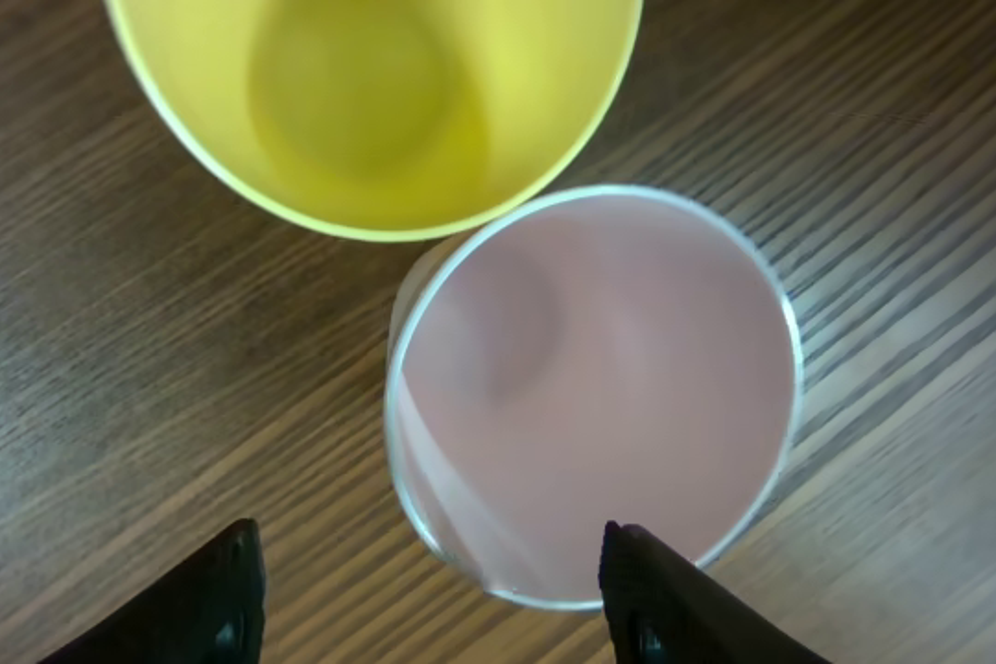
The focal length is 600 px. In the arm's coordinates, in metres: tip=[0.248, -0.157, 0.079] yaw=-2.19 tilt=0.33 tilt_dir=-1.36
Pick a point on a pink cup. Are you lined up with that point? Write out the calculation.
Pink cup: pixel (530, 366)
Going straight down, the gripper lands at: (437, 525)
Offset right in the image ≈ 0.047 m
Offset up in the image ≈ 0.005 m
Image right, in the arm's axes = (cos(yaw), sin(yaw)) = (cos(-2.19), sin(-2.19)) = (-0.580, -0.814)
Image up, in the arm's axes = (-sin(yaw), cos(yaw)) = (0.814, -0.580)
Move = offset right × image right + offset up × image up = 0.047 × (-0.580, -0.814) + 0.005 × (0.814, -0.580) = (-0.023, -0.041) m
Goal = tip + move = (0.248, -0.157) + (-0.023, -0.041) = (0.225, -0.198) m
Distance to move = √((-0.023)² + (-0.041)²) = 0.047 m
Lined up (within 0.02 m)? 0.047 ≥ 0.02, so no
